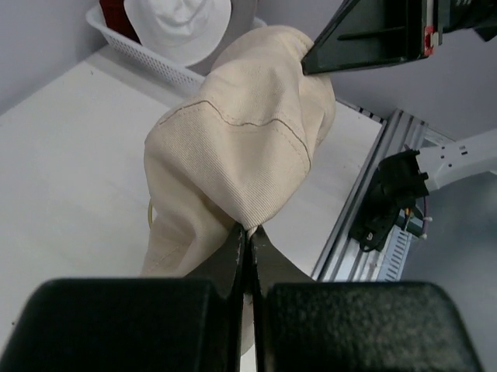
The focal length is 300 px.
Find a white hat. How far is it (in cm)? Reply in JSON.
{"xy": [183, 30], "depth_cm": 64.5}
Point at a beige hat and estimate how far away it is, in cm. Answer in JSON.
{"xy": [228, 155], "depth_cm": 14.7}
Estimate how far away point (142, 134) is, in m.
0.644
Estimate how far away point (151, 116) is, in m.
0.671
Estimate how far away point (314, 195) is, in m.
0.633
